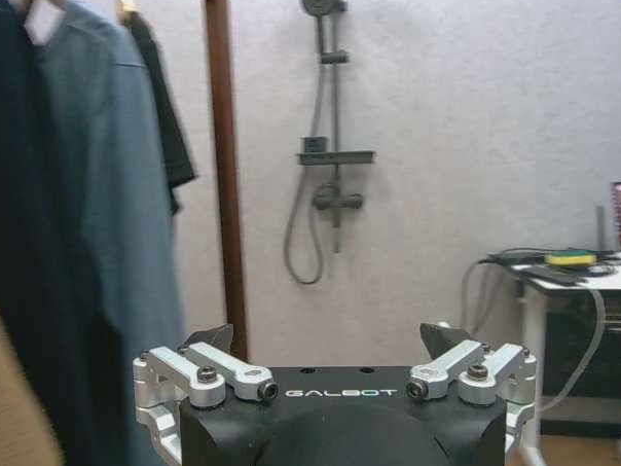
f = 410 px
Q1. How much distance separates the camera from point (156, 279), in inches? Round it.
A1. 16 inches

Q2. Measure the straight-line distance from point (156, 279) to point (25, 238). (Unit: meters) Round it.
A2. 0.13 meters

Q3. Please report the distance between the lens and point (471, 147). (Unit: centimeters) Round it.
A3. 149 centimeters

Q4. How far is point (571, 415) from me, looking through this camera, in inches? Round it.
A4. 61 inches

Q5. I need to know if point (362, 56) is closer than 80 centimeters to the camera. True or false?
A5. False

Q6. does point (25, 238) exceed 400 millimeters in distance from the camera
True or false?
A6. False

